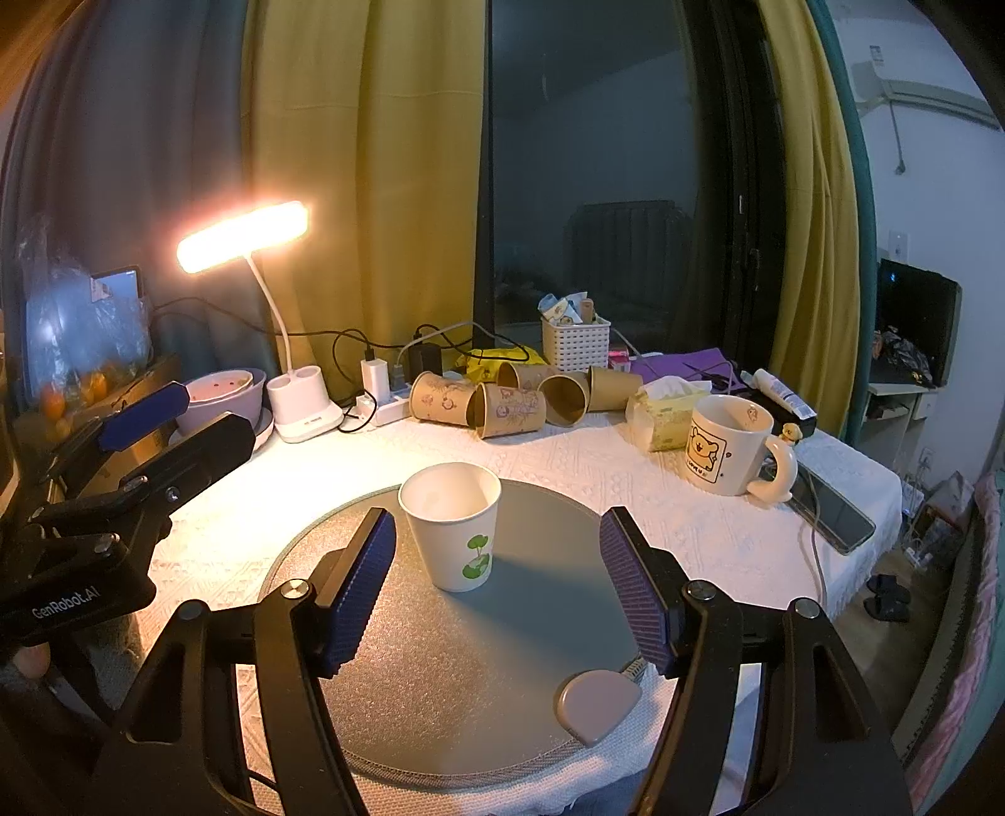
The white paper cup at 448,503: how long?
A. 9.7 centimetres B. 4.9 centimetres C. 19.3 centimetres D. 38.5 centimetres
A
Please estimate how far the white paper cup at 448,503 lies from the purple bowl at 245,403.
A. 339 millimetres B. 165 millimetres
A
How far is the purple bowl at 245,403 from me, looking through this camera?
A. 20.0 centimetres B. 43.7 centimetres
B
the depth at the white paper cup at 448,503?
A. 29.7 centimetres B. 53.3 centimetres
A
